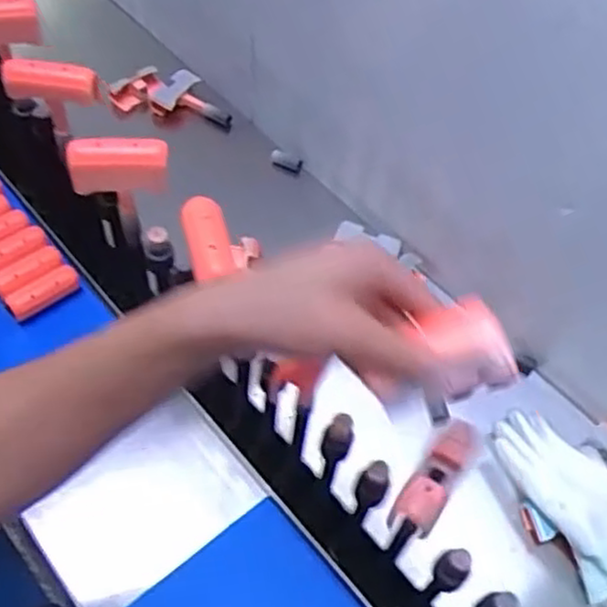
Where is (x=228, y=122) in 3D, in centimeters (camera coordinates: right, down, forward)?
(-9.9, -24.1, 96.9)

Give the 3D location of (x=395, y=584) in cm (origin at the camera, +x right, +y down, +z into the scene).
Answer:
(8.1, 24.9, 65.1)

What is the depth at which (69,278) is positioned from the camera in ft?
2.491

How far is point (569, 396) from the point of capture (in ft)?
2.546

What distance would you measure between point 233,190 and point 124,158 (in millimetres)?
413

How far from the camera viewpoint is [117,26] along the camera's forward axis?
1075 millimetres

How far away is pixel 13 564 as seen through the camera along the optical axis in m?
1.392

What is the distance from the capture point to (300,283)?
0.388 m

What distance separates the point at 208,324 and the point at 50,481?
136mm

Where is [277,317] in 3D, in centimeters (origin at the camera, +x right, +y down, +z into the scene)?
(-1.4, 0.7, 38.2)

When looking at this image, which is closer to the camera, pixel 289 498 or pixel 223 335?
pixel 223 335

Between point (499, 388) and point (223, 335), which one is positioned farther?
point (499, 388)

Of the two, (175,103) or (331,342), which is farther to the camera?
(175,103)

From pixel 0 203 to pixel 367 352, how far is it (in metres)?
0.569

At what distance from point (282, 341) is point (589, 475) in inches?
17.03

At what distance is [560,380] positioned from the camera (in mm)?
785

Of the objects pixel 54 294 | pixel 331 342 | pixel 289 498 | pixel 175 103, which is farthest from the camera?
pixel 175 103

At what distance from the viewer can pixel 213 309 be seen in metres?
0.392

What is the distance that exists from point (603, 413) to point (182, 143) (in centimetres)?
60.9

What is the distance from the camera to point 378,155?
0.893 m

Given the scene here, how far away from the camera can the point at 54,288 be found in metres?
0.750

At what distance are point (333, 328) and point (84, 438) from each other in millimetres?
155

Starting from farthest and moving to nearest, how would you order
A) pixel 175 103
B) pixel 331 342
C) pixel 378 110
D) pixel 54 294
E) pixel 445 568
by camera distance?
pixel 175 103 > pixel 378 110 > pixel 54 294 > pixel 445 568 > pixel 331 342
